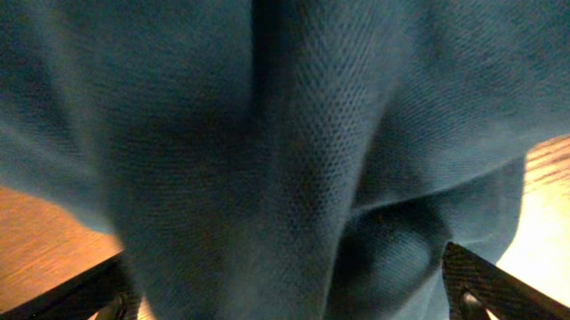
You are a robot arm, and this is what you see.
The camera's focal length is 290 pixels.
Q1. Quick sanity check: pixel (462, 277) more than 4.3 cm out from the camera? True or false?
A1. True.

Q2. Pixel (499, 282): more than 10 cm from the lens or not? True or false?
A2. False.

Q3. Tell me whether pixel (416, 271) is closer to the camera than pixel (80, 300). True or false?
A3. False.

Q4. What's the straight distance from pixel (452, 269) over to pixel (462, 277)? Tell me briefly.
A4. Around 0.5 cm, point to point.

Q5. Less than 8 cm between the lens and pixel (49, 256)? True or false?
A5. False.

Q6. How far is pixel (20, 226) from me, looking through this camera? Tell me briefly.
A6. Approximately 16.7 cm.

